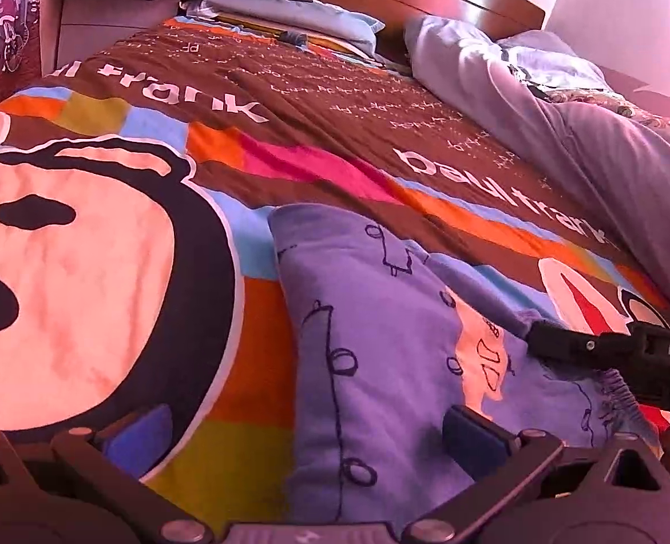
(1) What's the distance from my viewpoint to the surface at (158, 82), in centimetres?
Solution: 42.9cm.
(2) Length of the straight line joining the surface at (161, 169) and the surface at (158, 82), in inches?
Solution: 8.8in.
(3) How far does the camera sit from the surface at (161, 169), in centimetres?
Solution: 28.1cm.
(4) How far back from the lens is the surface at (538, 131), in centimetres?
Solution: 76.3cm.
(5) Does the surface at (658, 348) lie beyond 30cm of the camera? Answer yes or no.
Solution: No.
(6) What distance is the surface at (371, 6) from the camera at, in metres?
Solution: 1.466m.
